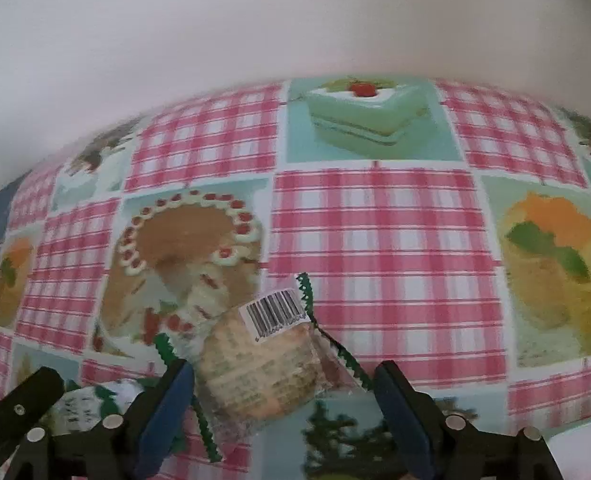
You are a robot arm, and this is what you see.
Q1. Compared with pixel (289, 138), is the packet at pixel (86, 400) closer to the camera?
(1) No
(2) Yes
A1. 2

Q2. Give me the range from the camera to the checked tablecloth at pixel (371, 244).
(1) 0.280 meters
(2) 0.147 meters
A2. 2

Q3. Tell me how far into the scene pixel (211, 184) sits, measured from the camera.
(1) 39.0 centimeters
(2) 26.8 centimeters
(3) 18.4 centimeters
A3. 3

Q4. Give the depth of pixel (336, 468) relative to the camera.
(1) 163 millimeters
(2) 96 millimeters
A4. 2

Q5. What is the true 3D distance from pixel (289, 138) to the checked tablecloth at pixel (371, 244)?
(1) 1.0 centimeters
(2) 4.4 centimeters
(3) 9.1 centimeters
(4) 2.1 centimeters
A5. 3

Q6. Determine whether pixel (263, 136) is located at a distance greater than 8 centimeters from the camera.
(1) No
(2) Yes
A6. 2

